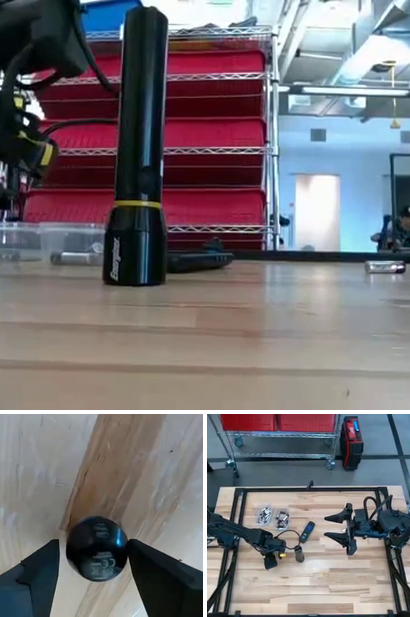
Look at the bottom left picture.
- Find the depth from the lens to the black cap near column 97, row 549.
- 0.092 metres
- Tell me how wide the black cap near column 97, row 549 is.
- 0.032 metres
